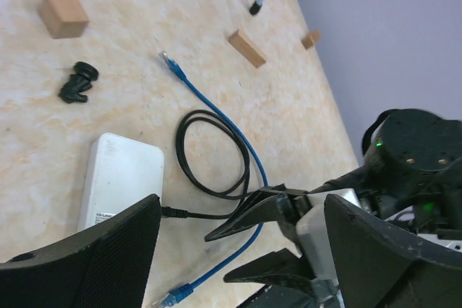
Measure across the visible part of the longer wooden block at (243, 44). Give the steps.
Physical size ≈ 7.4 cm
Edges: (233, 34), (262, 64)
Apparent size = sqrt((262 - 233)^2 + (64 - 34)^2) = 42 px
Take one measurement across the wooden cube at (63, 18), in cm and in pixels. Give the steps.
Physical size ≈ 4.4 cm
Edges: (41, 18), (87, 18)
Apparent size = 87 - 41 = 46 px
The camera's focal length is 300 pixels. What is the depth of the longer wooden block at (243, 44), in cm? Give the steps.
Distance = focal length * physical size / apparent size = 300 * 7.4 / 42 = 52.9 cm
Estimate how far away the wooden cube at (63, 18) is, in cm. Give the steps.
Distance = focal length * physical size / apparent size = 300 * 4.4 / 46 = 28.7 cm
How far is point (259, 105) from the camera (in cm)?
52.2
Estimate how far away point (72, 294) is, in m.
0.071
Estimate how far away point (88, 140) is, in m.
0.291
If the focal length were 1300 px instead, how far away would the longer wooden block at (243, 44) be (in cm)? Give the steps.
Distance = focal length * physical size / apparent size = 1300 * 7.4 / 42 = 229.0 cm
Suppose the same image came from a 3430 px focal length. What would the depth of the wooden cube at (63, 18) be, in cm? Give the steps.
Distance = focal length * physical size / apparent size = 3430 * 4.4 / 46 = 328.1 cm
